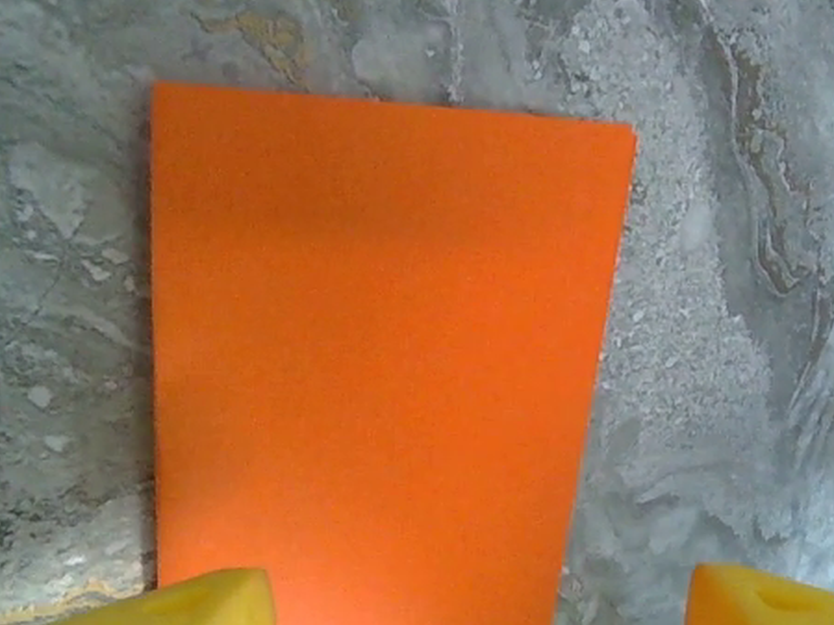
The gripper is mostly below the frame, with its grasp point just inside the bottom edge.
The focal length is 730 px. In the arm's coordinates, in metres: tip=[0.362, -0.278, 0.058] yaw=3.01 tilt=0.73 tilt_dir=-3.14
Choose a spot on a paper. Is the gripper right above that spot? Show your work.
Paper: at (367, 425)
Going straight down, the gripper lands at: (322, 485)
Error right in the picture ≈ 0.009 m
Error up in the picture ≈ 0.008 m
Picture right, in the arm's axes = (cos(yaw), sin(yaw)) = (cos(3.01), sin(3.01)) = (-0.991, 0.131)
Picture up, in the arm's axes = (-sin(yaw), cos(yaw)) = (-0.131, -0.991)
Move = error right × picture right + error up × picture up = 0.009 × (-0.991, 0.131) + 0.008 × (-0.131, -0.991) = (-0.010, -0.007) m
New position = tip + move = (0.362, -0.278) + (-0.010, -0.007) = (0.352, -0.285) m
Length of the move = √((-0.010)² + (-0.007)²) = 0.012 m
Lined up (within 0.02 m)? 0.012 < 0.02, so yes
